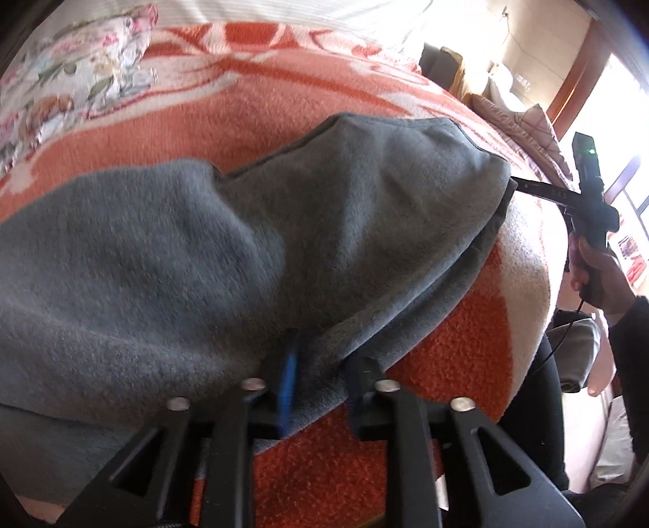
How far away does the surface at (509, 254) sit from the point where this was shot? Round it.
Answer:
21 cm
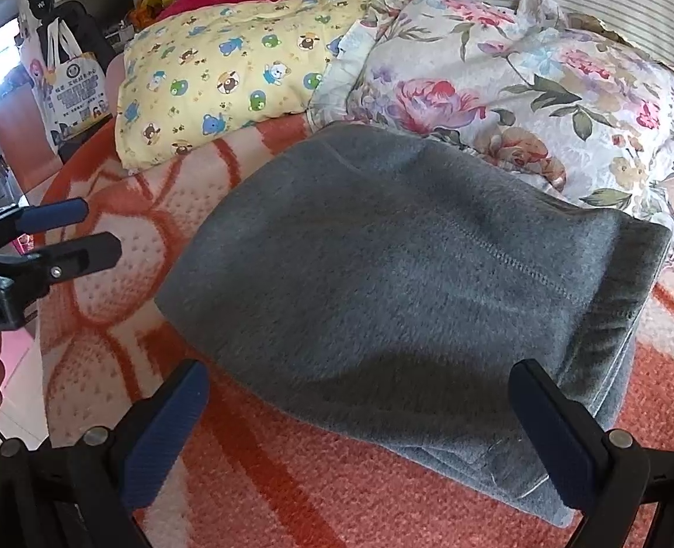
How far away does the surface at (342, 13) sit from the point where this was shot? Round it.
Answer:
42 cm
